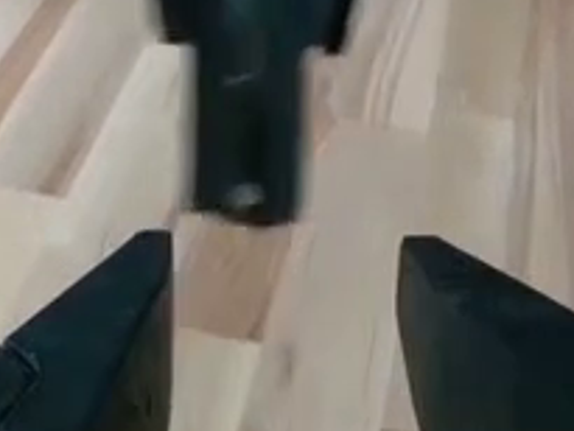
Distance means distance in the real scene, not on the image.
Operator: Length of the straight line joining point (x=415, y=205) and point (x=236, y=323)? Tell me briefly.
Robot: As the crow flies, point (x=415, y=205) to point (x=236, y=323) is 8.9 cm.
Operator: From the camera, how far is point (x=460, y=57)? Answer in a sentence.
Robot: Relative to the camera, point (x=460, y=57) sits at a depth of 42.5 cm.
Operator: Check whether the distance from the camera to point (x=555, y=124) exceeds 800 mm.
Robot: nope
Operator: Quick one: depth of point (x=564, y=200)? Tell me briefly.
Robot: Point (x=564, y=200) has a depth from the camera of 37.0 cm.
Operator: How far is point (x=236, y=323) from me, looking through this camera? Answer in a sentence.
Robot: From the viewpoint of this photo, point (x=236, y=323) is 32.5 cm away.
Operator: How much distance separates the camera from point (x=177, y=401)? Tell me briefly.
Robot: Looking through the camera, point (x=177, y=401) is about 30.4 cm away.
